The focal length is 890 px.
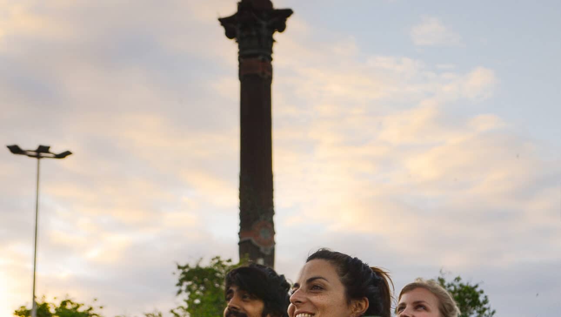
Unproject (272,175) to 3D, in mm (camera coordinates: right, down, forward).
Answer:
(-325, 694, 35969)

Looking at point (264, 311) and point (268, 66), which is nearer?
point (264, 311)

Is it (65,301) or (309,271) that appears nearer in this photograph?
(309,271)

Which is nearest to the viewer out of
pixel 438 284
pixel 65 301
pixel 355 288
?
pixel 355 288

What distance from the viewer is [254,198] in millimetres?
35062

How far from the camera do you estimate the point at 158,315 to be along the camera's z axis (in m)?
28.2

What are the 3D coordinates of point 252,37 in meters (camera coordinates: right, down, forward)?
(-1.17, -4.98, 36.72)

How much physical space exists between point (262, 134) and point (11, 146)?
9753 mm

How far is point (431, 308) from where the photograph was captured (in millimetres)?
6867

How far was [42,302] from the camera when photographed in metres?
33.5

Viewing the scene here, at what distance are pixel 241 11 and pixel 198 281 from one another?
37.7ft

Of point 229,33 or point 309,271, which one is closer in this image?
point 309,271

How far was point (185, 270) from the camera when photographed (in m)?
33.8

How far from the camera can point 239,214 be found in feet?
116

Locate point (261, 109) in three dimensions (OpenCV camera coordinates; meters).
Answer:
(-0.77, -2.01, 36.25)

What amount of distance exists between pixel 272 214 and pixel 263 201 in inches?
26.3

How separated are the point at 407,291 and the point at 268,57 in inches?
1196

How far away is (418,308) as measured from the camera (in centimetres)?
689

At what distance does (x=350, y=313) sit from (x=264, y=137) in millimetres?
30484

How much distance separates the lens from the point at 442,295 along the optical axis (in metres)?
6.96

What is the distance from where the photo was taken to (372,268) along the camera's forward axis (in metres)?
6.05

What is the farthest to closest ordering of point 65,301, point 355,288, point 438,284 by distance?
point 65,301 → point 438,284 → point 355,288

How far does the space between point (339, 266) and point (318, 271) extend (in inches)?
5.5
